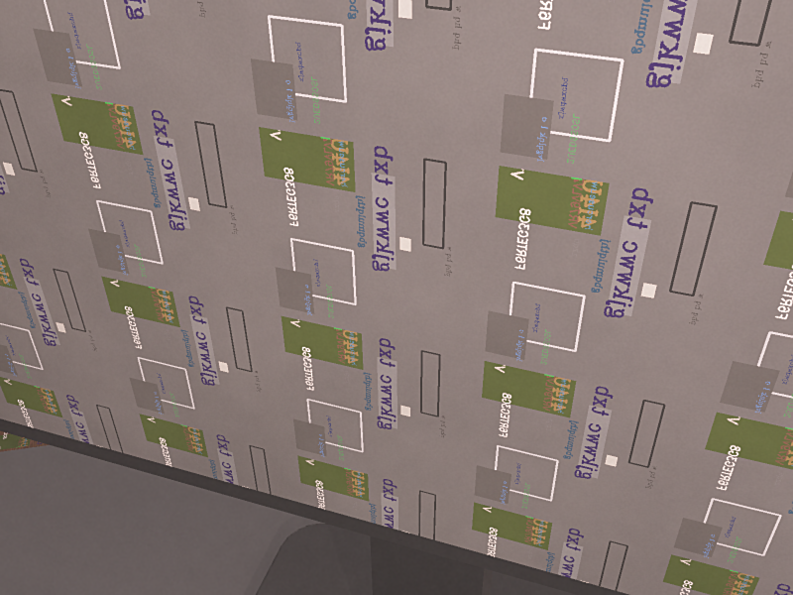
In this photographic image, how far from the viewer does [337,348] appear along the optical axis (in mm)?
324

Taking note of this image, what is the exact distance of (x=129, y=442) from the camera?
1.342 feet

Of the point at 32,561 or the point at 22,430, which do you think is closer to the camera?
the point at 22,430

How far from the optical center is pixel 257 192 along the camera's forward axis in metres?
0.291

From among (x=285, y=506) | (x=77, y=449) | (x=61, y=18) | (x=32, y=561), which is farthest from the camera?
(x=32, y=561)

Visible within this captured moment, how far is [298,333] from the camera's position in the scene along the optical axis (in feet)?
1.070

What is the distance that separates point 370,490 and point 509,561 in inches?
2.60

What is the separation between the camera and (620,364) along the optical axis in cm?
28.5

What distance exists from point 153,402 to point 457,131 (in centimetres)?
20.4

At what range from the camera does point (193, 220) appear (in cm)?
30.9

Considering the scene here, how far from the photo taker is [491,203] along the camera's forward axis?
0.264 meters

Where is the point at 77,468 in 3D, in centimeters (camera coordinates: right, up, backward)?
(-22.0, -11.8, -60.2)

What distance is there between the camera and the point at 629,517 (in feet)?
1.073

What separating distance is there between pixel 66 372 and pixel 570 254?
24.2 centimetres

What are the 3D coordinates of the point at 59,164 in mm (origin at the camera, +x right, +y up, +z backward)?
(-121, 48, -314)

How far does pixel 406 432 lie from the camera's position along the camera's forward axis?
340 millimetres

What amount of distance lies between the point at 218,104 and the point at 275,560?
0.340 meters

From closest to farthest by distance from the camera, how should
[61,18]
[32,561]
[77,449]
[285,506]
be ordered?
1. [61,18]
2. [285,506]
3. [77,449]
4. [32,561]

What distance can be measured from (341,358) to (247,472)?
0.321ft

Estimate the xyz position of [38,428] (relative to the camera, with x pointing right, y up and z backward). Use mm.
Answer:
(-176, -65, -428)

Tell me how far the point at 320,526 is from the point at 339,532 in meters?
0.013

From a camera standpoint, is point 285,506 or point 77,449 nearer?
point 285,506
